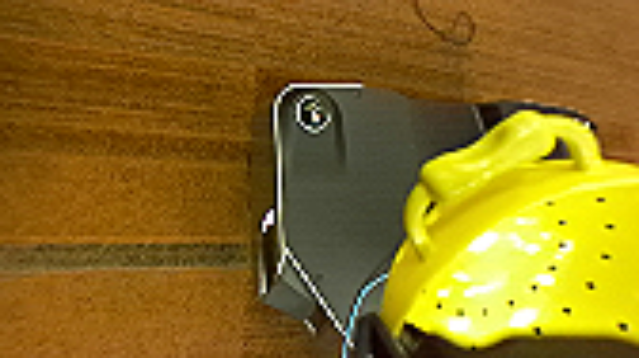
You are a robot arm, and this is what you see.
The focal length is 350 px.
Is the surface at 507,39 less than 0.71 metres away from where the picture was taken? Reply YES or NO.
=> NO
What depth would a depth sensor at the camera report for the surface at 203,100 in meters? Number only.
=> 0.78
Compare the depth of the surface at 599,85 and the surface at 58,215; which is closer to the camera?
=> surface at 58,215
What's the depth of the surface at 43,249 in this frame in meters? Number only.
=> 0.65
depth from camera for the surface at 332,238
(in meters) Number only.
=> 0.48
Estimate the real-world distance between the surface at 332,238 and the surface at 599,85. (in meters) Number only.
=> 1.23
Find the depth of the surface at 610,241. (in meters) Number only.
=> 0.15
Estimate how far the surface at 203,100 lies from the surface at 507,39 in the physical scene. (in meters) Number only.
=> 0.95
